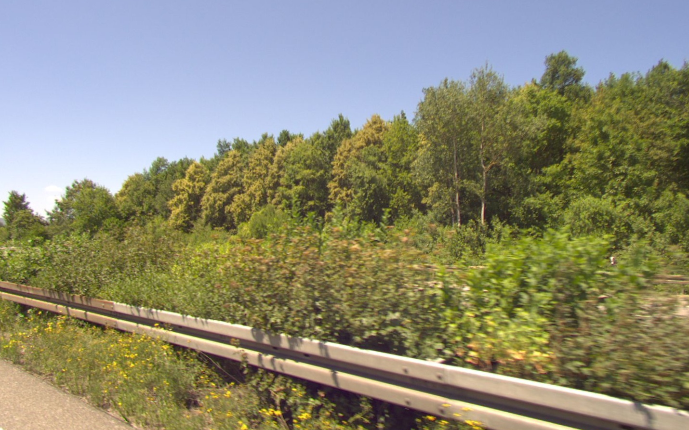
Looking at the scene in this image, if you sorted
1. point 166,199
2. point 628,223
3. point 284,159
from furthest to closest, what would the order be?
point 166,199, point 284,159, point 628,223

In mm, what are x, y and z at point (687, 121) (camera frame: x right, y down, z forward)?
(22325, -5916, 33011)

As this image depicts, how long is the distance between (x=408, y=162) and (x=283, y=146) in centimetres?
2626

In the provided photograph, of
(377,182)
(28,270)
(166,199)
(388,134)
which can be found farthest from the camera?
(166,199)

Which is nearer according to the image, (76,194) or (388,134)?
(388,134)

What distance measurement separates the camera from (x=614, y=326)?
104 inches

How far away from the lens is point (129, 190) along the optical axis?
68617mm

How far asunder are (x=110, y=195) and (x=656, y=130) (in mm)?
63687

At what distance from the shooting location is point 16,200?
7303 centimetres

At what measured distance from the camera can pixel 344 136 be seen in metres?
51.2

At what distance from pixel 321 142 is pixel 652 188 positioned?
104 feet

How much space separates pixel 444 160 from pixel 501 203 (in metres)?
12.5

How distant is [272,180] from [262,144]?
955 cm

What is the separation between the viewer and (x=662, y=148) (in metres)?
32.5

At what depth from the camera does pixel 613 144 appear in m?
25.8

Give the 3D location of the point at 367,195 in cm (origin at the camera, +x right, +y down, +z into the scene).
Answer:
(198, -164, 4246)

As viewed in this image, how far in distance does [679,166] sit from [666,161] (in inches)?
249

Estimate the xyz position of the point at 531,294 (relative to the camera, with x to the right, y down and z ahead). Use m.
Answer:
(1.17, 0.49, 3.10)

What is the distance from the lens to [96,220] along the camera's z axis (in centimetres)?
6312

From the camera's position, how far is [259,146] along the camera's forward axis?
2362 inches

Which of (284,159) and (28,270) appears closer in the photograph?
(28,270)

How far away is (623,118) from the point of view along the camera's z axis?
2631 centimetres

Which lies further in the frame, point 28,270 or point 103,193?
point 103,193
